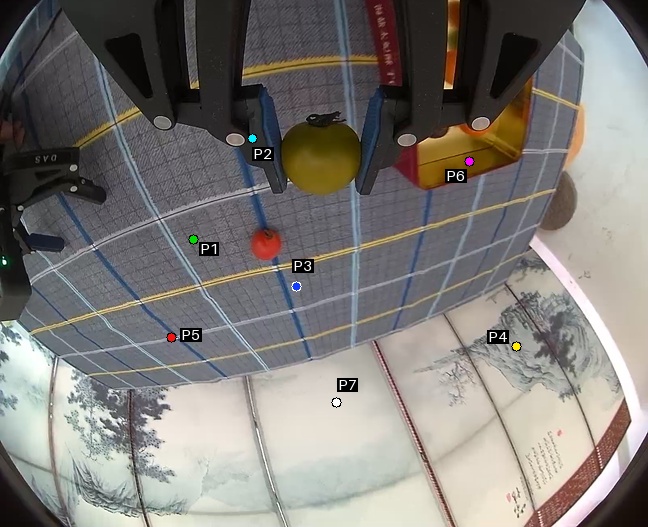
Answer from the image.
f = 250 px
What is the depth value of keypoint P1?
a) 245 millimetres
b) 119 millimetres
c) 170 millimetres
a) 245 millimetres
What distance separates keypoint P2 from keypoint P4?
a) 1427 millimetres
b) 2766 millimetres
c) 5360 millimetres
a) 1427 millimetres
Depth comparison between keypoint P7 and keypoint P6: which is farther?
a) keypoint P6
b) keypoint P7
b) keypoint P7
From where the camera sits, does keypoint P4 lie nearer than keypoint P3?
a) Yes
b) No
b) No
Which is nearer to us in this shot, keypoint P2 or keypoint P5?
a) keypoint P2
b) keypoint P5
a) keypoint P2
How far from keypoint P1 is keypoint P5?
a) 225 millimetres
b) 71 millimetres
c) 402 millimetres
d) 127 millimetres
a) 225 millimetres
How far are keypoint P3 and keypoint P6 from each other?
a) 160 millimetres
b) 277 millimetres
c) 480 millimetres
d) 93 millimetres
b) 277 millimetres
